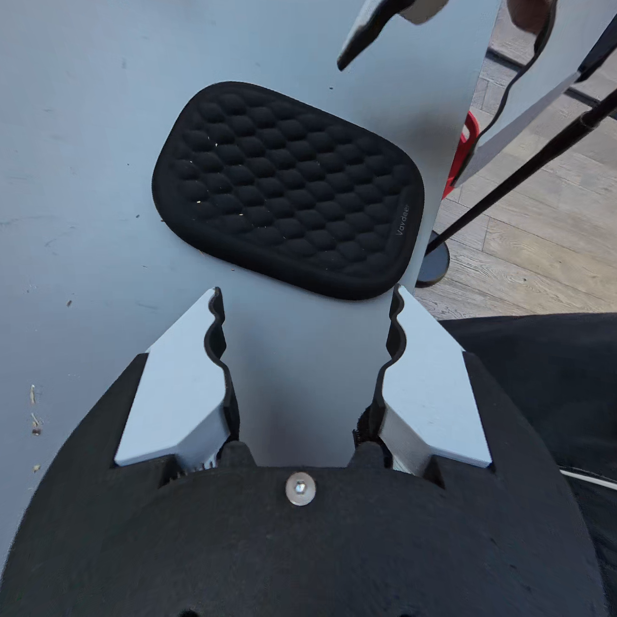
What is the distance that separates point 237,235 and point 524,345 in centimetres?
24.0

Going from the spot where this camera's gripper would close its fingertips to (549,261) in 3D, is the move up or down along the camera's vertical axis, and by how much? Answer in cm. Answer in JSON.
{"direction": "up", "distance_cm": 18.5}

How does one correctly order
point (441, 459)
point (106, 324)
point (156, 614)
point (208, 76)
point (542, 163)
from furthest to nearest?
point (542, 163) → point (208, 76) → point (106, 324) → point (441, 459) → point (156, 614)

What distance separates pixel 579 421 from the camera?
0.518 ft

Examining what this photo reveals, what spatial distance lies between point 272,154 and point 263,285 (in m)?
0.090

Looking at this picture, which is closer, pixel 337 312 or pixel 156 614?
pixel 156 614

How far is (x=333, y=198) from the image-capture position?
0.179 m

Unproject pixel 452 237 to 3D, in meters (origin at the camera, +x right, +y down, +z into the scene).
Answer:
(0.581, -0.286, 1.044)

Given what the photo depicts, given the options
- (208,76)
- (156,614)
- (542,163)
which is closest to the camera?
(156,614)

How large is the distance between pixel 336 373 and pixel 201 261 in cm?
12.0

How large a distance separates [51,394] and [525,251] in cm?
144.3

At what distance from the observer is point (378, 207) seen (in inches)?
7.22

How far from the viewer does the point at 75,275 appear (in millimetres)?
162

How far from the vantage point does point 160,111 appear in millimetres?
185

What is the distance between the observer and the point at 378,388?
2.97 inches

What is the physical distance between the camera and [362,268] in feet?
0.571

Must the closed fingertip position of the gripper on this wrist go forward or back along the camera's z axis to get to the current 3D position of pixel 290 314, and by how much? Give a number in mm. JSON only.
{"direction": "forward", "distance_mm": 27}

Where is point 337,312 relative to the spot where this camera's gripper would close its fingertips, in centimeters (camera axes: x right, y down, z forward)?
(2.1, 1.7, 3.2)

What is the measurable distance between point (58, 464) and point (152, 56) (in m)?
0.264

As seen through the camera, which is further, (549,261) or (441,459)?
(549,261)

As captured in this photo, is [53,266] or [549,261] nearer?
[53,266]

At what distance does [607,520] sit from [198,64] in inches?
14.81

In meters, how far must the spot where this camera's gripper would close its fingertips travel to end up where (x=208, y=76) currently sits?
0.181

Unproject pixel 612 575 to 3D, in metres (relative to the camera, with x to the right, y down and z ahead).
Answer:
(0.143, 0.125, 0.121)

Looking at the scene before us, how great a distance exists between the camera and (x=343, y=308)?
186 mm

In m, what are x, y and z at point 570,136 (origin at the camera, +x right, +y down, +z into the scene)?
(0.458, -0.301, 0.452)

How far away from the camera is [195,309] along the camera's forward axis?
0.362 ft
